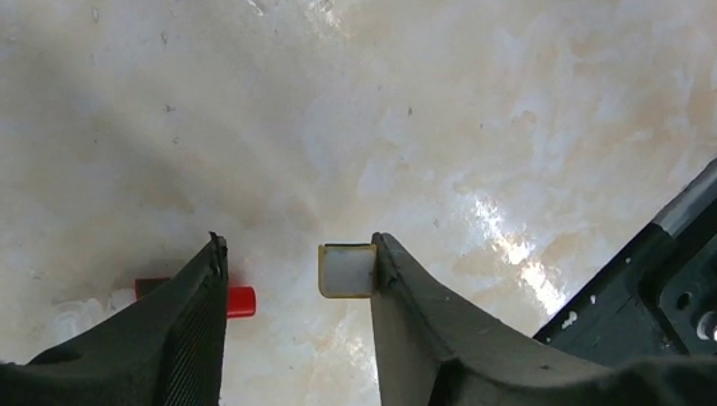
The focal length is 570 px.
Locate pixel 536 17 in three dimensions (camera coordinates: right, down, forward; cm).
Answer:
(5.5, -5.8, 18.3)

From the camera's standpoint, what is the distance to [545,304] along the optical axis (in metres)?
0.225

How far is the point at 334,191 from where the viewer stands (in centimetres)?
17.5

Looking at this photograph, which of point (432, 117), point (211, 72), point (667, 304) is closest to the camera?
point (211, 72)

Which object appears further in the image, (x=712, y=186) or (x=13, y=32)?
(x=712, y=186)

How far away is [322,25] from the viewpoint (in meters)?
0.157

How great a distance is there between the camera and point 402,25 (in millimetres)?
166

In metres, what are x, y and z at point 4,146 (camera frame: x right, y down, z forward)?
(-0.089, -0.014, 0.134)

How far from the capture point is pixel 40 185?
141mm

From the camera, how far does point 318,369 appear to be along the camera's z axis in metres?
0.194

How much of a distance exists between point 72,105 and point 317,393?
12.2 centimetres

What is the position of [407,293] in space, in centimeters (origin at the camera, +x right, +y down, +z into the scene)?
(0.8, 1.6, 10.5)

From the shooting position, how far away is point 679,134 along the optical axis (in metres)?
0.223

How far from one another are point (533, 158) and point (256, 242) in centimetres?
9.8

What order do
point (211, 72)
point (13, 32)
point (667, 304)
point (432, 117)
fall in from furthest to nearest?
point (667, 304) → point (432, 117) → point (211, 72) → point (13, 32)

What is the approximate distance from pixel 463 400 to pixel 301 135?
11.0cm

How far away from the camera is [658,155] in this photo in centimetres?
22.3

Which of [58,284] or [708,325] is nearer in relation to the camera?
[58,284]

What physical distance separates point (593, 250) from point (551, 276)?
20mm

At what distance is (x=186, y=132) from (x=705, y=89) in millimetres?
189

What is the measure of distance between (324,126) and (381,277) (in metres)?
0.056

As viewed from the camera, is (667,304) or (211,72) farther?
(667,304)

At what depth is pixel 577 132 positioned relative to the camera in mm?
204
